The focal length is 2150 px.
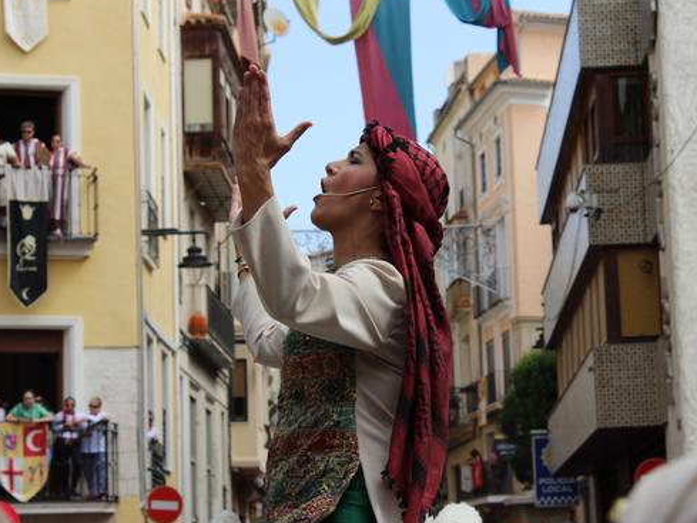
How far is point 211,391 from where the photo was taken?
4507cm

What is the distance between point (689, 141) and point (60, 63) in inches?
376

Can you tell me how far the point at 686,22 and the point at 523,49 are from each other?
146 ft

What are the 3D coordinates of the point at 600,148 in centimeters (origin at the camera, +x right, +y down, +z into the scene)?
(412, -184, 3506)

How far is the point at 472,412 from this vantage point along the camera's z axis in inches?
3112

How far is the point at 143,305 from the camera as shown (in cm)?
3318

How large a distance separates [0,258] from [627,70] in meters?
10.7

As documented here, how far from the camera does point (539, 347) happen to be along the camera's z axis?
195ft

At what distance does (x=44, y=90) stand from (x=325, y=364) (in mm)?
28101

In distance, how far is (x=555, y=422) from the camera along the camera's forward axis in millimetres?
44619

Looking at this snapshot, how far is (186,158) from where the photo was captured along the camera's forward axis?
1579 inches

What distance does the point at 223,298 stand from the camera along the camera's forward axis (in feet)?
153

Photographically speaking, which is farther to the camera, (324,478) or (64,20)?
(64,20)

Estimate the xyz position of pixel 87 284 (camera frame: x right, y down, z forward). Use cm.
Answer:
(-395, 35, 3263)

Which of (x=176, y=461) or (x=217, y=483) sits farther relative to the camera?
(x=217, y=483)

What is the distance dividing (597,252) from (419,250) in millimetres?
29990

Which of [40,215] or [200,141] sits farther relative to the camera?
[200,141]

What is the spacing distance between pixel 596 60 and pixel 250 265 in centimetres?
3054

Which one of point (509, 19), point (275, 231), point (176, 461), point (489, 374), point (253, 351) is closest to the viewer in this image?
point (275, 231)

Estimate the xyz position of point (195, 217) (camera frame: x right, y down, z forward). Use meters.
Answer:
(-3.02, -0.88, 42.64)

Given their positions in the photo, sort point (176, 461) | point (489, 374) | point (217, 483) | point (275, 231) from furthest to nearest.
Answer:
point (489, 374) → point (217, 483) → point (176, 461) → point (275, 231)

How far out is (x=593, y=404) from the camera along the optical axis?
33.9 meters

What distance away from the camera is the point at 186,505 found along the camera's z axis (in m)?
39.6
